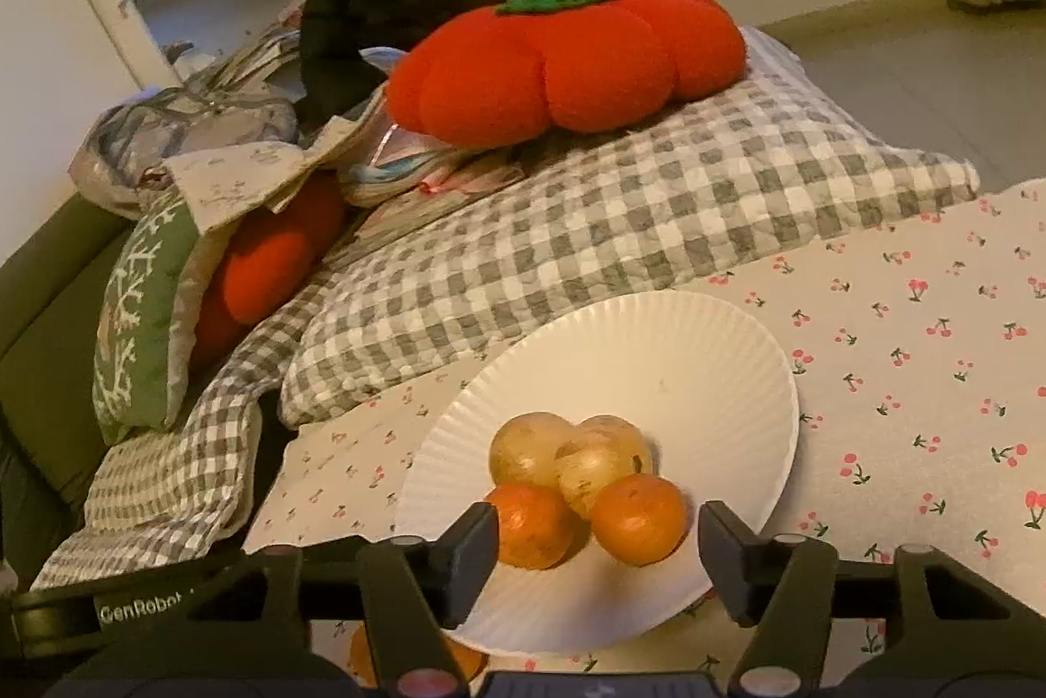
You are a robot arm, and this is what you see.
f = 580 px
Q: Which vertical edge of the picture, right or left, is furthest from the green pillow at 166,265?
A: right
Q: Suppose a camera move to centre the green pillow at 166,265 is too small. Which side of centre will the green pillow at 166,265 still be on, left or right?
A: left
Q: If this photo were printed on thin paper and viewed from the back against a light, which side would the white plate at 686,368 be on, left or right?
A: left
